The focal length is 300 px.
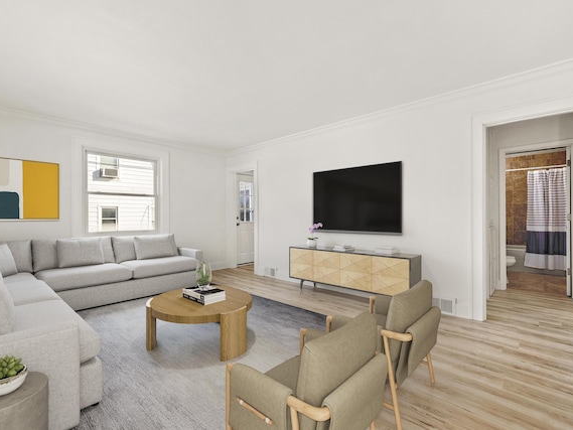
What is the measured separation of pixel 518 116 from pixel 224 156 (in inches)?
204

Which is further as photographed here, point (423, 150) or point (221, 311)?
point (423, 150)

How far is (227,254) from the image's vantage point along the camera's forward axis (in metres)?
6.66

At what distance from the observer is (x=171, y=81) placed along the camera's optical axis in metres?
3.20

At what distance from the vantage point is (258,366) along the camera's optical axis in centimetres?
240

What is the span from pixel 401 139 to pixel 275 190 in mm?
2450

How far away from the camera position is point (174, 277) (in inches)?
185

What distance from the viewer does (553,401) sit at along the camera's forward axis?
1.86 meters

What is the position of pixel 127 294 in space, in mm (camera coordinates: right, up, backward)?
(-2173, -1091, -4203)

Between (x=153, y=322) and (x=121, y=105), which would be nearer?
(x=153, y=322)

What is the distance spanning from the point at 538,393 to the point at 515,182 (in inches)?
222

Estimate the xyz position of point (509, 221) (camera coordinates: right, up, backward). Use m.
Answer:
(4.80, -0.13, -6.31)

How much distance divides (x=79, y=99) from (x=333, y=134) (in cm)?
338

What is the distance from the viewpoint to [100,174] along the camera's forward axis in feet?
16.6

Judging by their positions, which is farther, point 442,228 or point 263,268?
point 263,268

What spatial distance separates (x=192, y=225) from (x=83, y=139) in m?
2.29

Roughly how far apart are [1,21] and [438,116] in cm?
413

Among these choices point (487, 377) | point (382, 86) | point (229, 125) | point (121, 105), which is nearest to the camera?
point (487, 377)

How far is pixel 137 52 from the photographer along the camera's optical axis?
8.72ft

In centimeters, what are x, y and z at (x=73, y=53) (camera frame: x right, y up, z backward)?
(-186, 140, -269)

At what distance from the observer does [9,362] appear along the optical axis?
1.44 meters

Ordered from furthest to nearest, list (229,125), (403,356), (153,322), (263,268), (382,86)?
(263,268)
(229,125)
(382,86)
(153,322)
(403,356)

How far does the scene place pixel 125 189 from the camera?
532 cm
